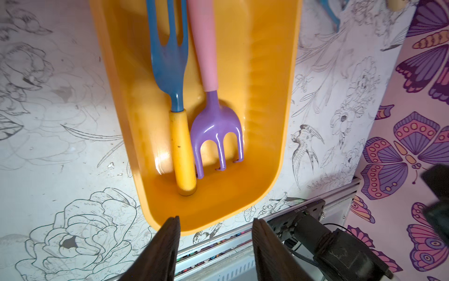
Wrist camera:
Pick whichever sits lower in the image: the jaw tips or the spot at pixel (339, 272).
the spot at pixel (339, 272)
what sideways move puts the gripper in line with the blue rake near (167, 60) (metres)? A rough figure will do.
0.04 left
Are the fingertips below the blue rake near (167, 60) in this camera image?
yes
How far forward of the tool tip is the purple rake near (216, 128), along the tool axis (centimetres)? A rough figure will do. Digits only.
11
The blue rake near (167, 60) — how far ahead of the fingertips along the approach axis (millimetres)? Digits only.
86
